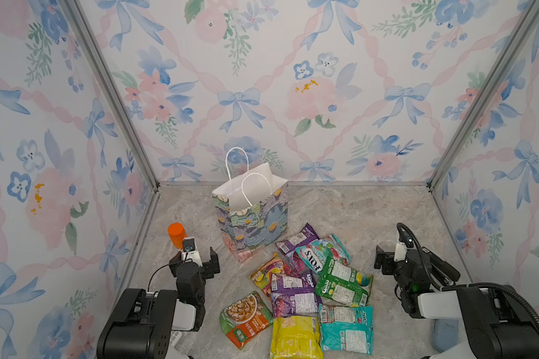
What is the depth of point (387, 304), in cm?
90.8
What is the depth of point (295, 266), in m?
0.966
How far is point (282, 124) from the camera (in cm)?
106.2
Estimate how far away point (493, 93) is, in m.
0.921
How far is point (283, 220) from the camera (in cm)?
98.9
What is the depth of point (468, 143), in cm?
105.6
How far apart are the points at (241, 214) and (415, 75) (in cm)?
70.1
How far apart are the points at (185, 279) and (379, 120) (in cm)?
84.6
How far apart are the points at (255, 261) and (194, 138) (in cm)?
52.1
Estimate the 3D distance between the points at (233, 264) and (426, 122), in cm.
85.2
